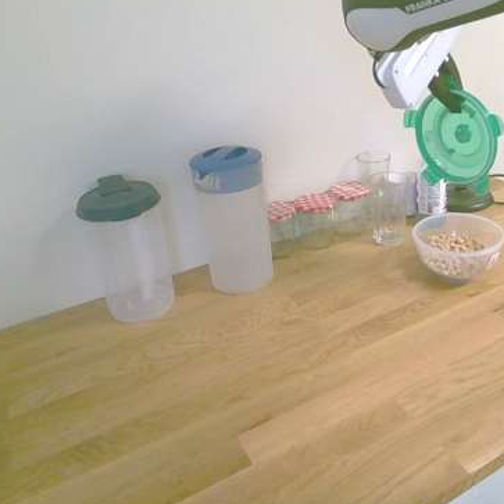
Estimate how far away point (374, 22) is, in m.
0.597
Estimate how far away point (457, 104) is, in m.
0.857
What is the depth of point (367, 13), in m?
0.595
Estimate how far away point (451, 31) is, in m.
0.805
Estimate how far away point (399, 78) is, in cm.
75.6
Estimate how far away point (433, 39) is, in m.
0.785
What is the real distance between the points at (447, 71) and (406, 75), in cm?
9.6
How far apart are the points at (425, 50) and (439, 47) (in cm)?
3.0
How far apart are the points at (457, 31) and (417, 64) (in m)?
0.097
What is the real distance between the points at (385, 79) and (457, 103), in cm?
16.1
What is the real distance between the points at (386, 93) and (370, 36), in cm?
16.7
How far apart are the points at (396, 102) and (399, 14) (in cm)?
21.2
